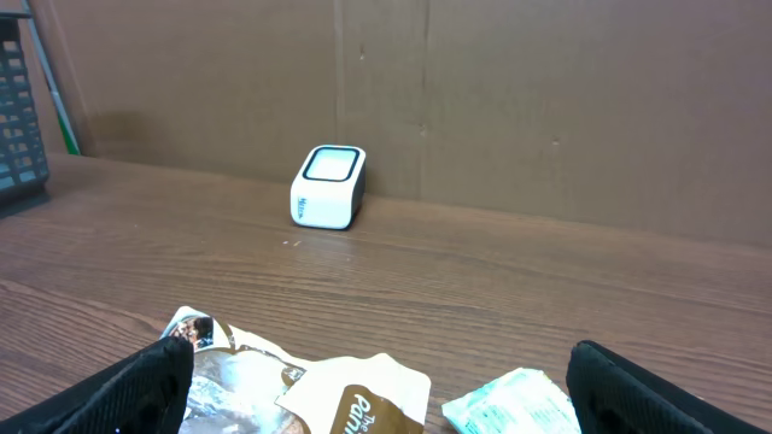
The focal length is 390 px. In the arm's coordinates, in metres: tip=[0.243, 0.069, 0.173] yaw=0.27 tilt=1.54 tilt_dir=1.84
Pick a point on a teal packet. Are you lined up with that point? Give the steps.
Teal packet: pixel (519, 404)
Going straight down, the gripper lands: below the image
Gap right in the image ≈ 0.093 m
Gap up in the image ≈ 0.111 m
Image right, in the arm's axes = (cos(yaw), sin(yaw)) = (cos(0.27), sin(0.27)) = (0.964, 0.267)
Image up, in the arm's axes = (-sin(yaw), cos(yaw)) = (-0.267, 0.964)
Move = gap right · image right + gap up · image up = 0.093 · (0.964, 0.267) + 0.111 · (-0.267, 0.964) = (0.060, 0.132) m
Goal = tip + move = (0.243, 0.069) + (0.060, 0.132) = (0.303, 0.201) m
Distance to move = √(0.060² + 0.132²) = 0.145 m
Lined up (within 0.02 m)? 0.145 ≥ 0.02, so no
